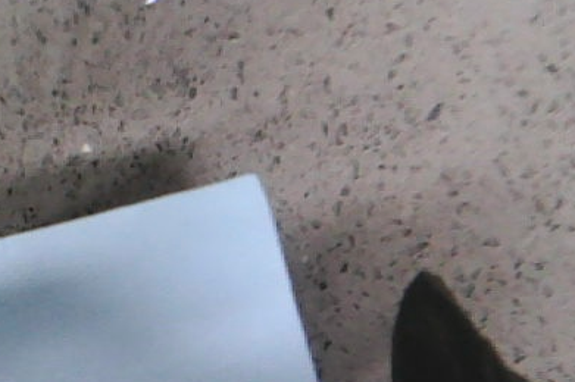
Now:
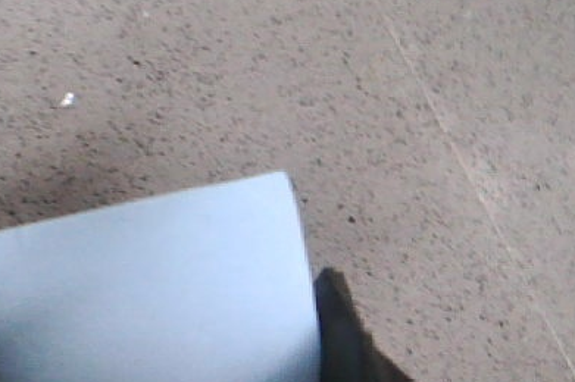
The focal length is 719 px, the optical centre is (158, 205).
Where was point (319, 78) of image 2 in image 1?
out of view
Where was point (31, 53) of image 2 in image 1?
[394, 26]
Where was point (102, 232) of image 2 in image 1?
moved
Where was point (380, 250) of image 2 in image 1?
out of view
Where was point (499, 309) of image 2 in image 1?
out of view
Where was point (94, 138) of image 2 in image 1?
[471, 185]
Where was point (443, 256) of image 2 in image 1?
out of view
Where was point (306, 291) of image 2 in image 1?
moved
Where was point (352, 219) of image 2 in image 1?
out of view
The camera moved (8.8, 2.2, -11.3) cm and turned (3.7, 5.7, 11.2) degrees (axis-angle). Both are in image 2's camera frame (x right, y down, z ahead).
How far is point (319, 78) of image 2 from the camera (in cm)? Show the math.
Same point in image 1: out of view, so can't triangulate
Depth by eye: about 33.2 cm
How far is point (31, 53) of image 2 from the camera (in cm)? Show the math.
Same point in image 1: (394, 26)
Lens distortion: small
With the camera's turn undone = (394, 26) rotated by (-3.7, -5.7, -11.2) degrees = (282, 44)
Disparity in x = 282 - 31 = 251 px
Pixels from centre = 282 - 158 = 124 px
Depth = (focal length * move right - pixels from centre * move ahead) / disparity = (719 * 8.8 - 124 * (-11.3)) / 251 = (6327.2 - (-1401.2)) / 251 = 7728.4 / 251 = 30.8 cm
